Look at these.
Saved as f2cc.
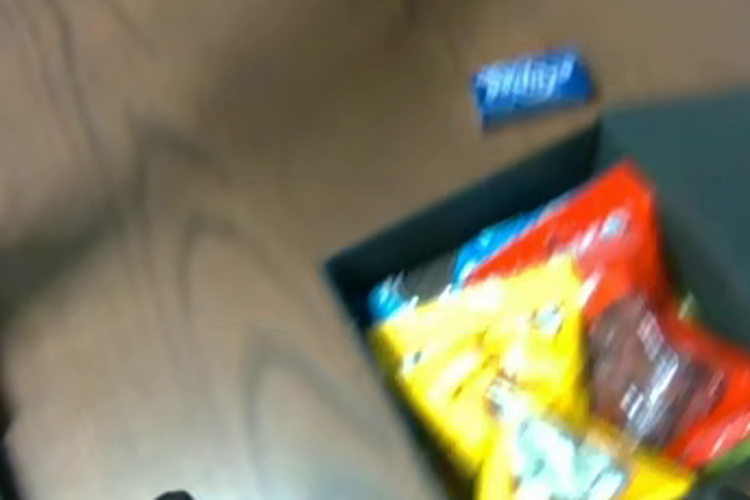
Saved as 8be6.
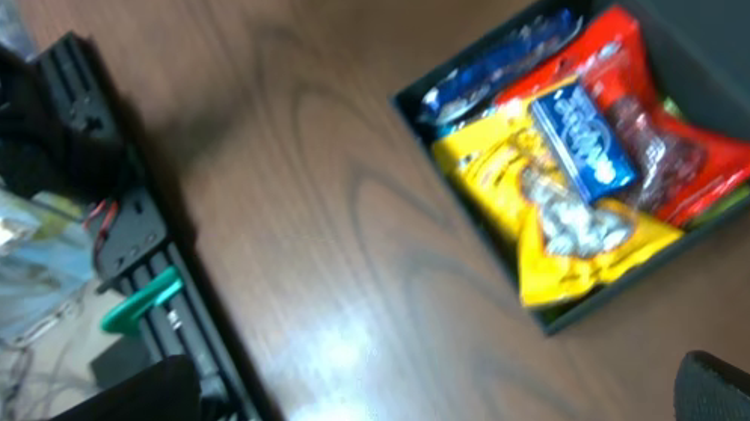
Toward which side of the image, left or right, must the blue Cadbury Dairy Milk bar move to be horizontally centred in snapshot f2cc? left
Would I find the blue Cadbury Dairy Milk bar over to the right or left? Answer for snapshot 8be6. right
